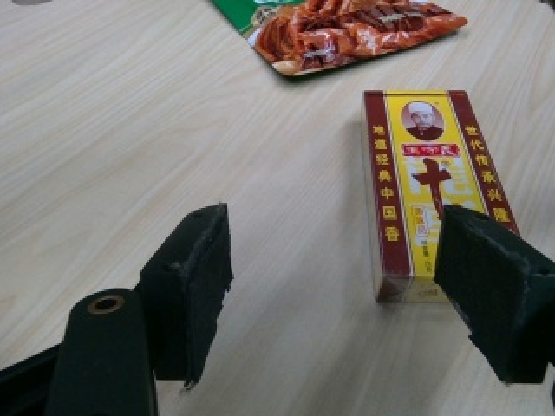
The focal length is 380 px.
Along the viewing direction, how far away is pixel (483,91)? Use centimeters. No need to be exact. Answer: 24
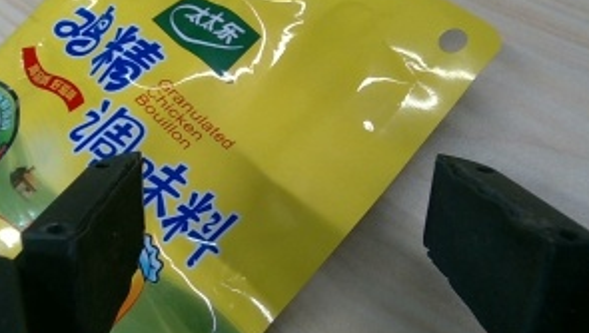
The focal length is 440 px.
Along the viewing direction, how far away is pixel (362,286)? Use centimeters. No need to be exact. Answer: 12
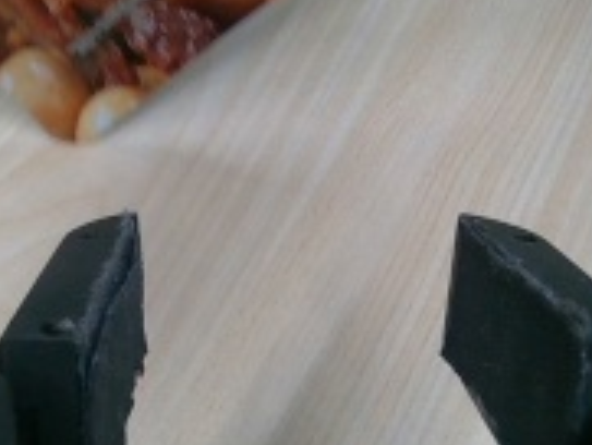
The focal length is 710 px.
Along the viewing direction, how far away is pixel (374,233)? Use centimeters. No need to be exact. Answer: 18
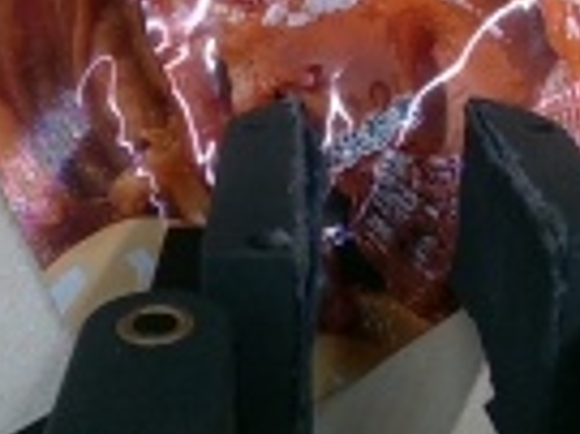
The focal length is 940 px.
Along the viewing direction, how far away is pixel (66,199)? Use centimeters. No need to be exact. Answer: 11
